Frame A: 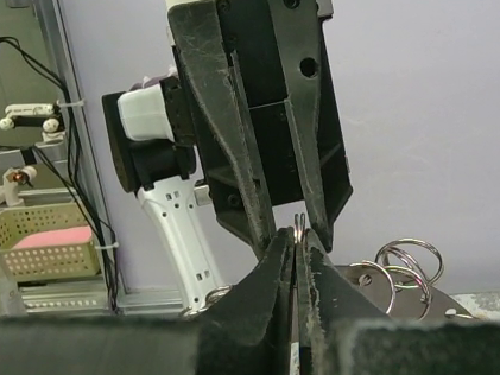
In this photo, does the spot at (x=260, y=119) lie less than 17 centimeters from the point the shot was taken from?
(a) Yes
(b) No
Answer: (b)
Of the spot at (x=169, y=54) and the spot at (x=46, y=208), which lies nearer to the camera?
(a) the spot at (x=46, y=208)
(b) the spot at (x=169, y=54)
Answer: (b)
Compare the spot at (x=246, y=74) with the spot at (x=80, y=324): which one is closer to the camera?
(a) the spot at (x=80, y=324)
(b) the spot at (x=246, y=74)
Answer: (a)
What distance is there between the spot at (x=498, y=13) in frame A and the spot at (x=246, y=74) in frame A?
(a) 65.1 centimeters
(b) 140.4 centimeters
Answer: (a)
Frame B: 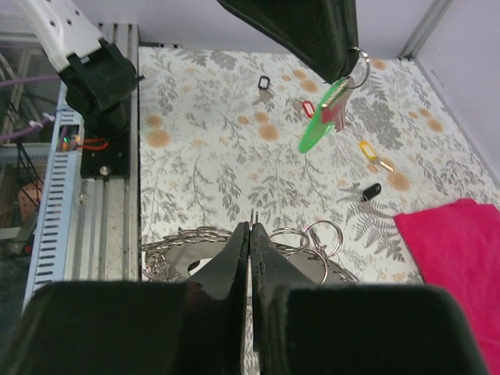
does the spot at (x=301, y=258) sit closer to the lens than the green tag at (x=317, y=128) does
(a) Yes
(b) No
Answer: (b)
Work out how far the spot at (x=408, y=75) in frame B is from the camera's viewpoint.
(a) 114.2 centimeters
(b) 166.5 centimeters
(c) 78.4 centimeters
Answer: (c)
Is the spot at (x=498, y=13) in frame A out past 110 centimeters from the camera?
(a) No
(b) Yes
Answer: (a)
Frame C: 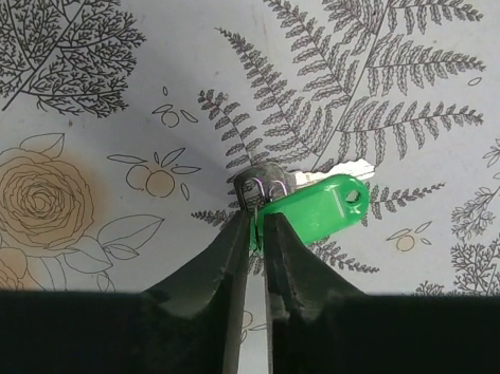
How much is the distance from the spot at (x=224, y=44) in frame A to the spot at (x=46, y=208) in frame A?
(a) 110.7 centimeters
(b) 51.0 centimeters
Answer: (a)
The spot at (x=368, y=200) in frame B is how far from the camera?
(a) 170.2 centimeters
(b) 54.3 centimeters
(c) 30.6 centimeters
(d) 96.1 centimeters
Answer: (b)
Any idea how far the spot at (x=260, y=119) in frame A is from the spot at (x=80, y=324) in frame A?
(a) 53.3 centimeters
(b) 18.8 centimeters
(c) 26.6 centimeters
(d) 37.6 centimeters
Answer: (b)
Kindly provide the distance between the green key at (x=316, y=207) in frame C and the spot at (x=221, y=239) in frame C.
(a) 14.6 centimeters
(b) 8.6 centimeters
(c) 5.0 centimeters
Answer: (c)
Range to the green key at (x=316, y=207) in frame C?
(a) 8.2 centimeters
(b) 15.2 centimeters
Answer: (b)
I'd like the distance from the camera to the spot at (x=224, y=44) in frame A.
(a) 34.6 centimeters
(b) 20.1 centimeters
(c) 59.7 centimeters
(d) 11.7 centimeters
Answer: (b)
